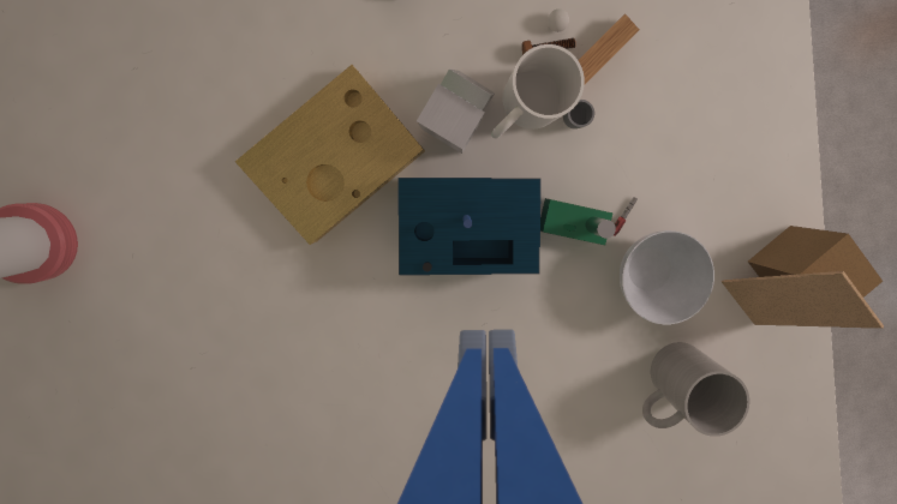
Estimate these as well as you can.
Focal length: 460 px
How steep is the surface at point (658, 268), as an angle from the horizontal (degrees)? 0°
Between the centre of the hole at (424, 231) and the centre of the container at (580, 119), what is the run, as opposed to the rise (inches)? 9 inches
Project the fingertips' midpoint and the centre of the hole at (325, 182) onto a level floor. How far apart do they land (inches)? 6 inches
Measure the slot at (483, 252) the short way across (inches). 1 inch
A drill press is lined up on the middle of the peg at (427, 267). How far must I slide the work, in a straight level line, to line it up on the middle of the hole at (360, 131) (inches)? 6 inches
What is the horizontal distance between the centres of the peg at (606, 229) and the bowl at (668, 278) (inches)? 4 inches
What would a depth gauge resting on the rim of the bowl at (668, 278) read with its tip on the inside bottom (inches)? 2 inches
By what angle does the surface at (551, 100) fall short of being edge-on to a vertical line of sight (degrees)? 89°
